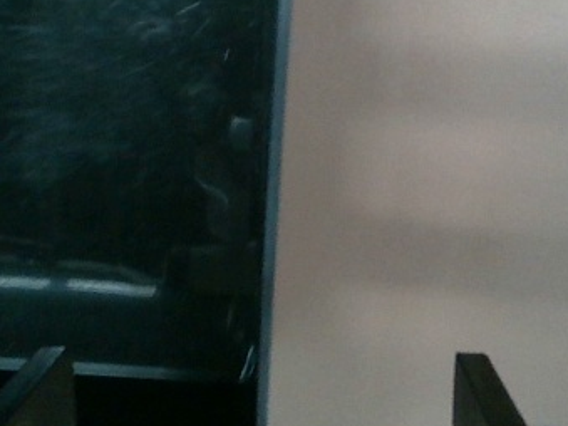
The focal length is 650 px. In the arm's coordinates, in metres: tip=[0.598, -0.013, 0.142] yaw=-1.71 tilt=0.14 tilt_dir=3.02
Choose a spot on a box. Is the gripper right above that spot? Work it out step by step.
Box: pixel (27, 86)
Going straight down, the gripper lands at: (285, 175)
Gap right in the picture ~ -0.116 m
Gap up in the picture ~ 0.045 m
Picture right, in the arm's axes = (cos(yaw), sin(yaw)) = (cos(-1.71), sin(-1.71)) = (-0.139, -0.990)
Picture up, in the arm's axes = (-sin(yaw), cos(yaw)) = (0.990, -0.139)
Move = gap right * picture right + gap up * picture up = -0.116 * (-0.139, -0.990) + 0.045 * (0.990, -0.139) = (0.061, 0.109) m
New position = tip + move = (0.598, -0.013) + (0.061, 0.109) = (0.659, 0.096) m
Length of the move = sqrt(0.061**2 + 0.109**2) = 0.125 m
Lined up (within 0.02 m)? 0.125 >= 0.02, so no
